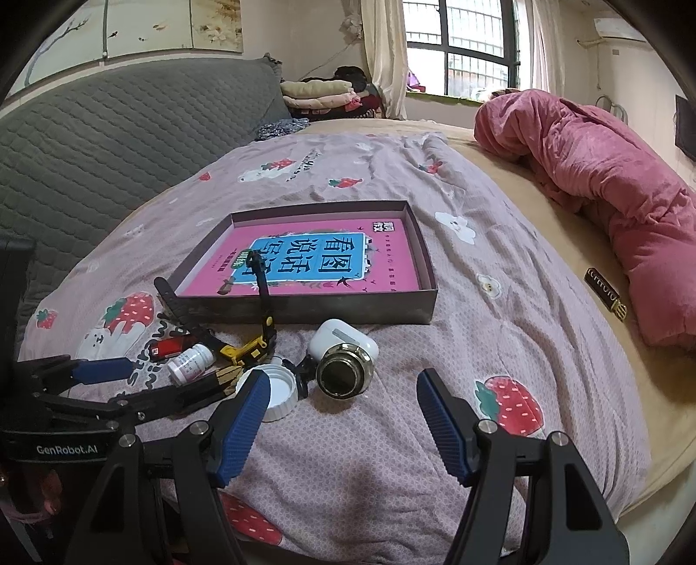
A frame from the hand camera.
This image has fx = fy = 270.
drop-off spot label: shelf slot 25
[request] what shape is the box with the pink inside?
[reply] it's a shallow rectangle.
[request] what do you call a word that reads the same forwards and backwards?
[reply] a palindrome
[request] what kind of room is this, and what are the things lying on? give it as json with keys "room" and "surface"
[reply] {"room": "bedroom", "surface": "bed"}
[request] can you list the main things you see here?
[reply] there's a shallow box with a pink and blue picture in it, a small white bottle, a white lid, a rounded white case, a shiny metal cylinder, some yellow and black tool-like things, a pink blanket and a pile of folded fabric.
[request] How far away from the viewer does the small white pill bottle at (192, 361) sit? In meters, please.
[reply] About 0.216 meters.
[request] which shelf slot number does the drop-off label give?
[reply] the label gives shelf slot 25.
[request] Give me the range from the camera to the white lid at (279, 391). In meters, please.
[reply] About 0.207 meters.
